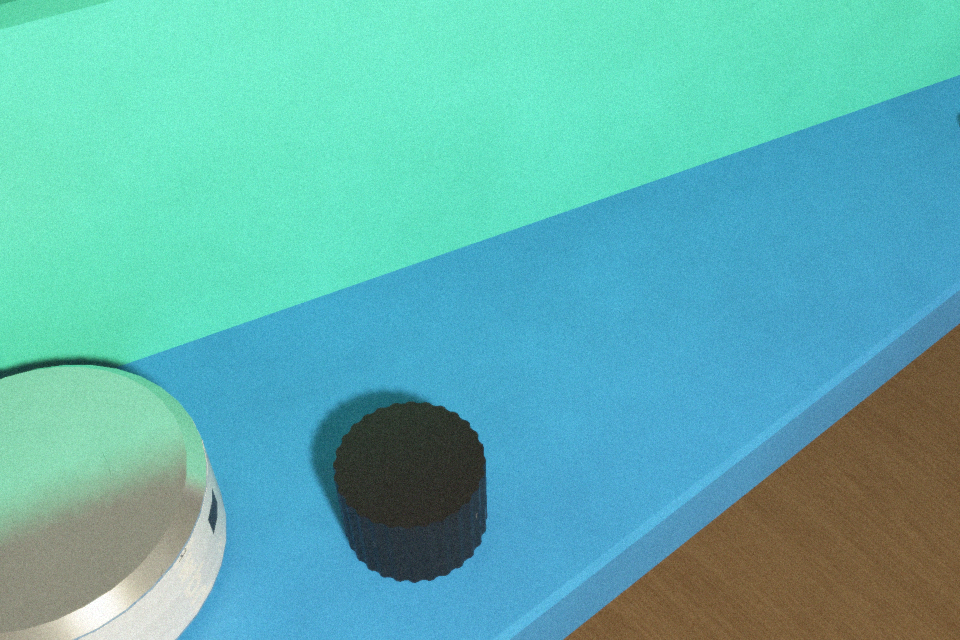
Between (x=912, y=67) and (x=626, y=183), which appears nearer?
(x=626, y=183)

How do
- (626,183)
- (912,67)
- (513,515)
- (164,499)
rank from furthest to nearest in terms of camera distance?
(912,67) → (626,183) → (513,515) → (164,499)

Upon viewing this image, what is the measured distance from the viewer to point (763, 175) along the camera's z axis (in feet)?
1.30

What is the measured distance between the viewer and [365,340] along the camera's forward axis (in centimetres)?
34.8

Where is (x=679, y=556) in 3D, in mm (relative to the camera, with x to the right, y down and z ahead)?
(226, 268, 1257)

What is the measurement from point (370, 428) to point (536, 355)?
7.1cm

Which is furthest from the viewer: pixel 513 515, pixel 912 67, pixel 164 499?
pixel 912 67

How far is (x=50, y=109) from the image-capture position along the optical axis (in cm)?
27.4

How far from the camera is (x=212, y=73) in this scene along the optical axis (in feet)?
0.94

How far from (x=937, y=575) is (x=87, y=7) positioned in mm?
1201

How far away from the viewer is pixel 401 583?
292 millimetres

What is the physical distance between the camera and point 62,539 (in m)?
0.26

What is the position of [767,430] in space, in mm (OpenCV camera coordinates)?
(84, 32, 323)

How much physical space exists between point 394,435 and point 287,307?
0.09 metres

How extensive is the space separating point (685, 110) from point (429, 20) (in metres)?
0.11

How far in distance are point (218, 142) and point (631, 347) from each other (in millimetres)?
138

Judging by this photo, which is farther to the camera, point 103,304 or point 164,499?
point 103,304

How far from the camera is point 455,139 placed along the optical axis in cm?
34.0

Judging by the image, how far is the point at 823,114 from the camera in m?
0.41

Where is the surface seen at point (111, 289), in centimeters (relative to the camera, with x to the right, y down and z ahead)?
(-10.7, -0.9, 32.1)

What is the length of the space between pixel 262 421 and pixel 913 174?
0.24 m

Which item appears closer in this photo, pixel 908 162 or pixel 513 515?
pixel 513 515

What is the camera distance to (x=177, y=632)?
0.908ft
